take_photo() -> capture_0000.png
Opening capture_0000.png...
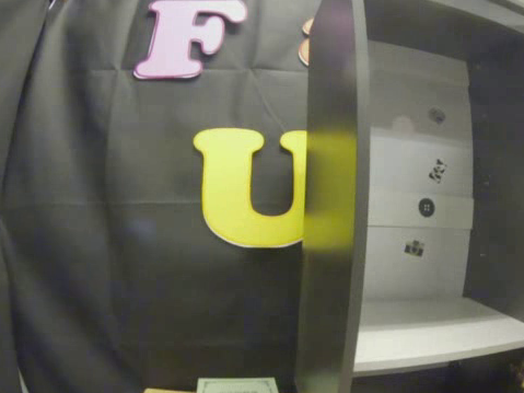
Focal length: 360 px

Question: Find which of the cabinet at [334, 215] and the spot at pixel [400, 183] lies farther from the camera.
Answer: That would be the spot at pixel [400, 183].

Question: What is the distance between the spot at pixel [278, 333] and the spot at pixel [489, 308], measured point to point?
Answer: About 52.7 centimetres, straight-line.

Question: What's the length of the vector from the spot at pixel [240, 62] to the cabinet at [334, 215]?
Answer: Close to 65.4 centimetres.

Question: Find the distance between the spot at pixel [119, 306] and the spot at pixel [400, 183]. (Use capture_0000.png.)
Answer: The distance is about 74.8 centimetres.

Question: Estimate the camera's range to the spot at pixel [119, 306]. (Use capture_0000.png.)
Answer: The camera is 80.0 centimetres from the spot at pixel [119, 306].

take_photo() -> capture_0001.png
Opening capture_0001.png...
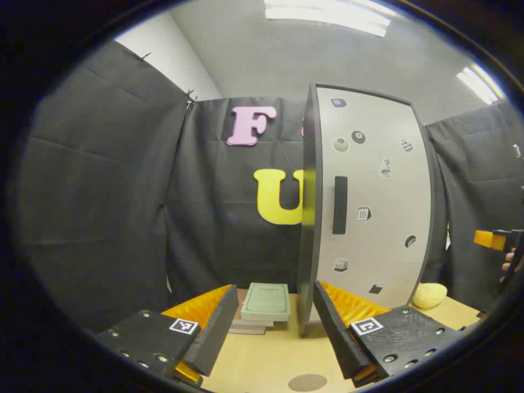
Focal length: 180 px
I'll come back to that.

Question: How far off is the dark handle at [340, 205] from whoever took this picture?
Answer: Roughly 38.5 centimetres.

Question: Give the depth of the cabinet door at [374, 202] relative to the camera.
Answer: Looks like 38.0 centimetres.

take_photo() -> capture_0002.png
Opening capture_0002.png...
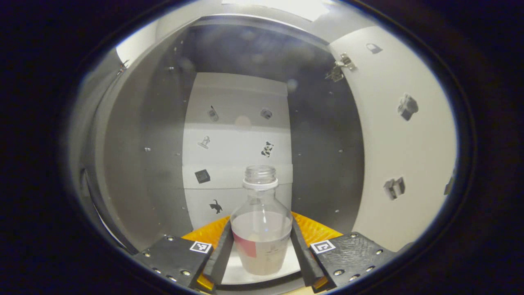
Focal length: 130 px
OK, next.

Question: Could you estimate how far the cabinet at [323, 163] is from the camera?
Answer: I'd say 32.0 centimetres.

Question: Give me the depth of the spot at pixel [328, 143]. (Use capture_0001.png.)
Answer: It's 41.9 centimetres away.

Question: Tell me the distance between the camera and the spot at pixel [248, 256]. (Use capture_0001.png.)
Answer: 93.1 centimetres or so.

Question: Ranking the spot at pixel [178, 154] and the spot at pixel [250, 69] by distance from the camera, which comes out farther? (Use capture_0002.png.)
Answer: The spot at pixel [250, 69] is more distant.

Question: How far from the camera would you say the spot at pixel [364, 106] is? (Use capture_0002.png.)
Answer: Roughly 18.4 centimetres from the viewpoint.

